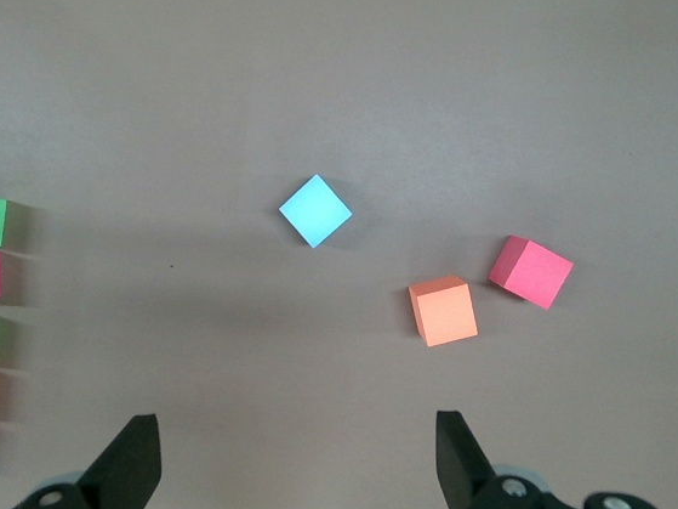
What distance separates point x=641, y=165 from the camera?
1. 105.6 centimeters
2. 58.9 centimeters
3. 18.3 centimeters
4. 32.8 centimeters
2.
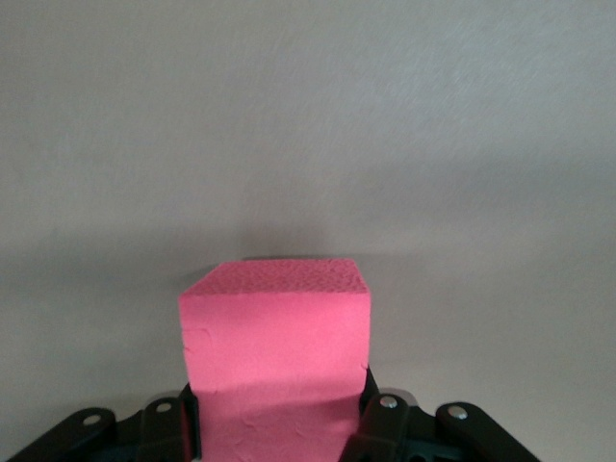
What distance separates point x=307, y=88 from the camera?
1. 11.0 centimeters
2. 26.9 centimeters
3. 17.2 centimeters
3.
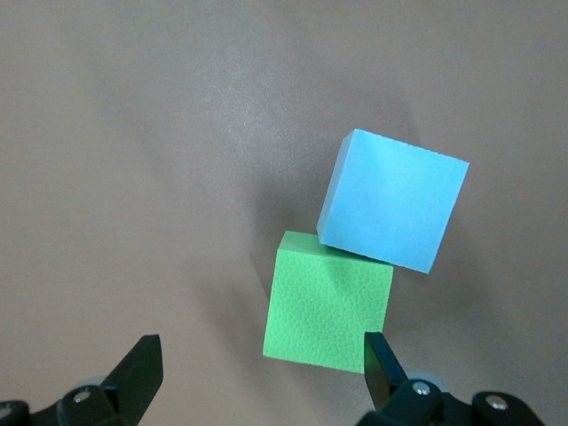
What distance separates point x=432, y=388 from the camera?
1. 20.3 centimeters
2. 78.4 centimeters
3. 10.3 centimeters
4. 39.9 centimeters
3.
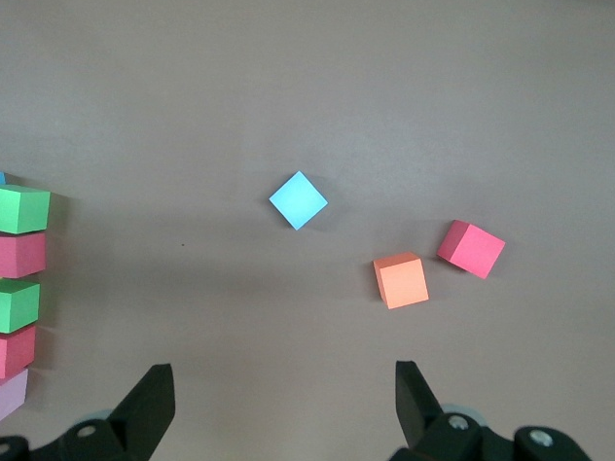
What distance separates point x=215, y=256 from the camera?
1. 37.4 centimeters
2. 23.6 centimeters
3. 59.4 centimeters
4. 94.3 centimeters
3.
